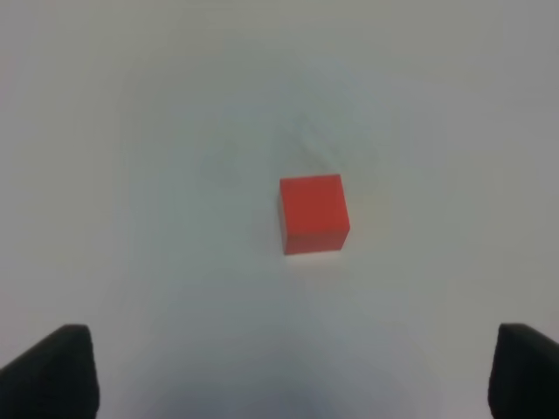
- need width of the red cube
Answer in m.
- ~0.040 m
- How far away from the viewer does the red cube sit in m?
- ~0.329 m
